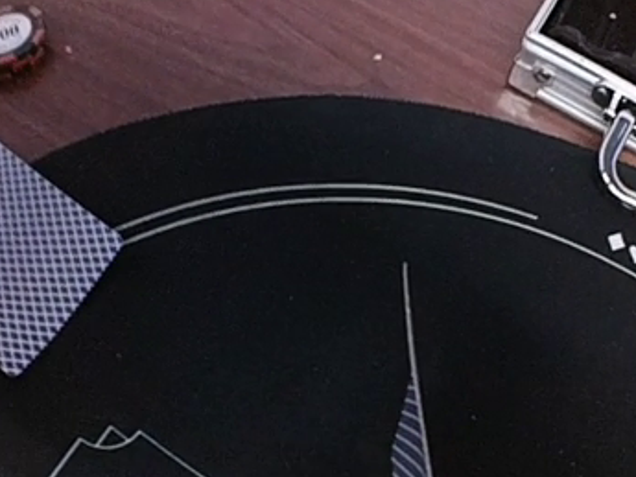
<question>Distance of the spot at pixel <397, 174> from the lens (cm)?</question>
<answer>24.1 cm</answer>
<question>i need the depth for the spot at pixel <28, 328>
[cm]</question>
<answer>19.7 cm</answer>
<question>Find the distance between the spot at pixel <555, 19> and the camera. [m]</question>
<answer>0.264 m</answer>
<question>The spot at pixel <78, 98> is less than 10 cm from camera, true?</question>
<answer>Nope</answer>
